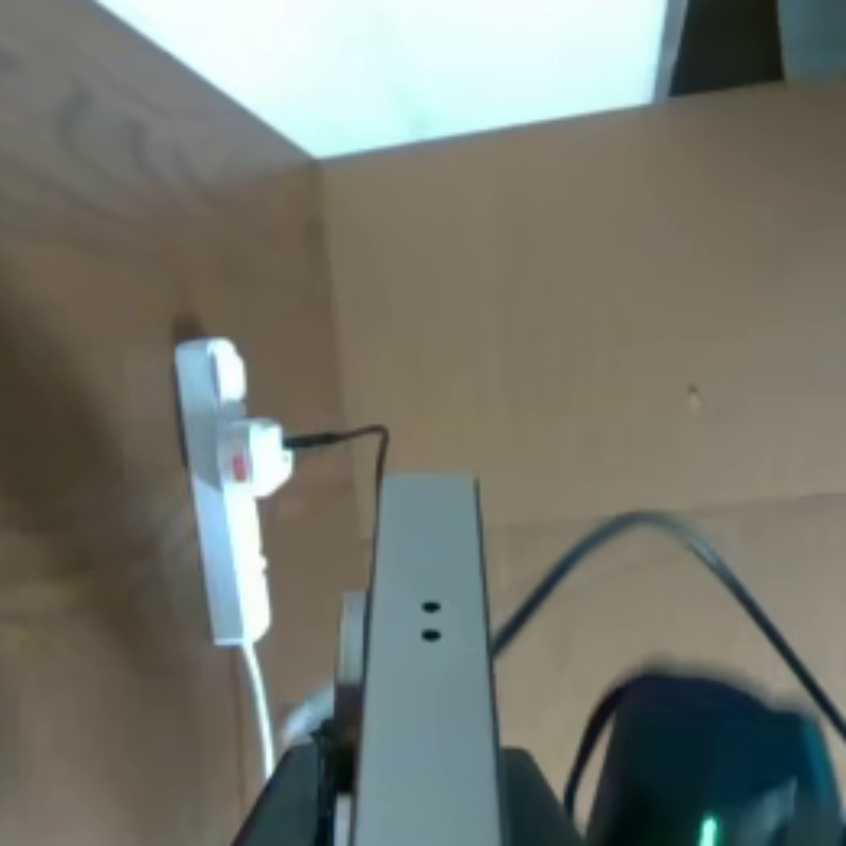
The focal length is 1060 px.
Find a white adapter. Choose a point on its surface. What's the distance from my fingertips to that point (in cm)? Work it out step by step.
Where the fingertips would meet: at (432, 802), depth ≈ 9.5 cm
White adapter: at (235, 445), depth ≈ 69.0 cm
Ahead = object depth - fingertip depth = 69.0 - 9.5 = 59.5 cm
Right of the fingertips ≈ -13.5 cm
Down from the fingertips ≈ -2.3 cm
Total distance = √(ahead² + right² + down²) = √(59.5² + (-13.5)² + (-2.3)²) = 61.1 cm
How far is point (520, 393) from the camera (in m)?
1.091
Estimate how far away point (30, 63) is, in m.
0.557
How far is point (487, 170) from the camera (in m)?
1.092
